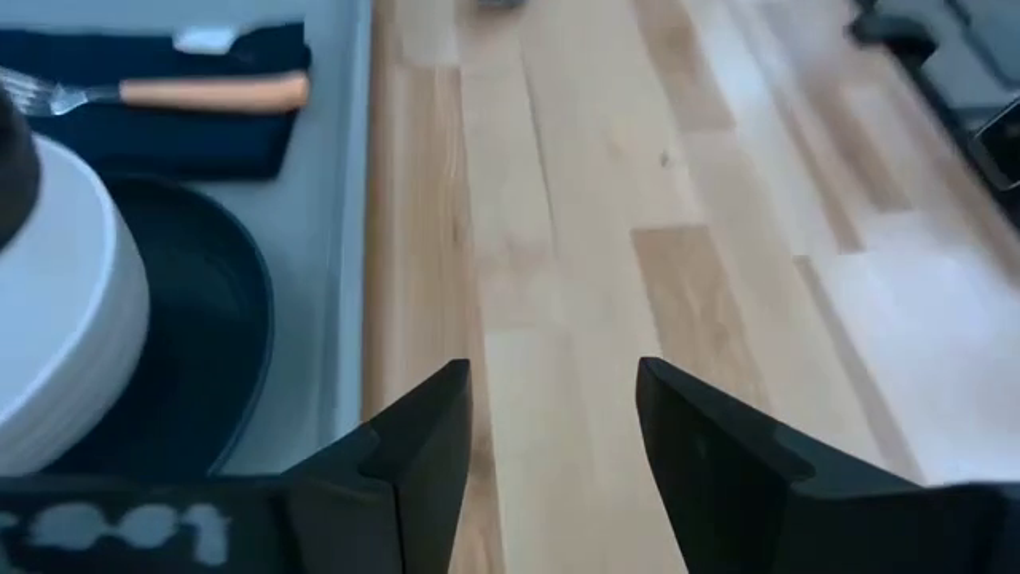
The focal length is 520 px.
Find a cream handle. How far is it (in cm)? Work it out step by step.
Location: (266, 94)
Edge pixels: (123, 100), (308, 91)
Apparent size = √((308 - 123)² + (100 - 91)²) = 185 px
True size ≈ 11.1 cm
Distance = focal length × true size / apparent size = 520 × 11.1 / 185 = 31.2 cm
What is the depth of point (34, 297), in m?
0.226
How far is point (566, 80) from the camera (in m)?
0.355
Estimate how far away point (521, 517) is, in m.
0.218
